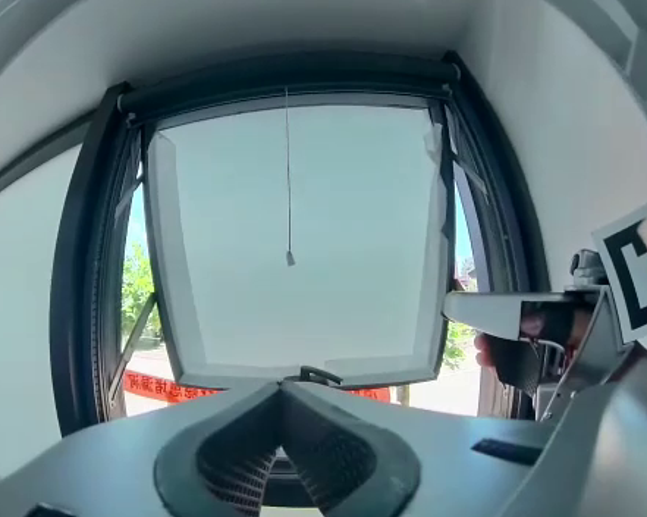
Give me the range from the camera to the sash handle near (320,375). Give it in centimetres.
55.0 centimetres
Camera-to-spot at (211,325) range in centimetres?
55.1 centimetres
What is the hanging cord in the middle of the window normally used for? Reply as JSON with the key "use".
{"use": "pulling a blind or shade up or down"}
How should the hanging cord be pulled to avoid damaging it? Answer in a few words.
Gently and straight down
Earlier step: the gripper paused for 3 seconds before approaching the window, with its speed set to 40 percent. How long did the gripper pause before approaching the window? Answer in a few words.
3 seconds
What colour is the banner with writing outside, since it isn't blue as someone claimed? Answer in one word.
Red
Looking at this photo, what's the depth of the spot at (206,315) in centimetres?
54.5 centimetres
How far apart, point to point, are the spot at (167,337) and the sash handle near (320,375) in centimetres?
44.8 centimetres
